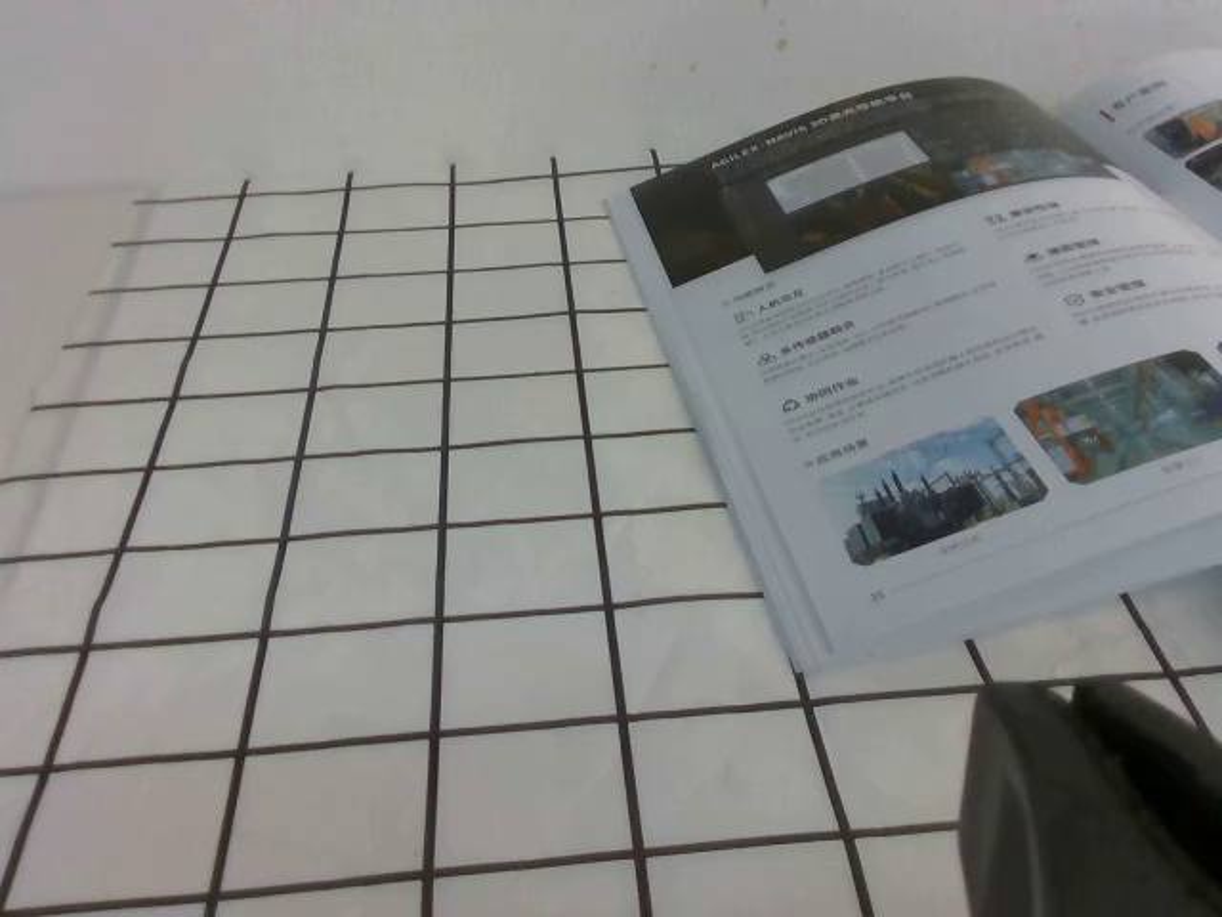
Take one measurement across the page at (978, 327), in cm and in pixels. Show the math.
Actual span: about 19.1 cm
Opposite edges: (727, 424), (1210, 238)
Span in pixels = sqrt((1210 - 727)^2 + (424 - 238)^2) = 518 px
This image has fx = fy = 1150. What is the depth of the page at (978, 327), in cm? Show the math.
Distance = focal length * actual span / span in pixels = 1150 * 19.1 / 518 = 42.4 cm
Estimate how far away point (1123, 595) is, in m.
0.342
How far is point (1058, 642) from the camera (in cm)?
32.9
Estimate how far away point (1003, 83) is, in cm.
60.1
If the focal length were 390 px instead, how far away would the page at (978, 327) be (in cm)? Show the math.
Distance = focal length * actual span / span in pixels = 390 * 19.1 / 518 = 14.4 cm
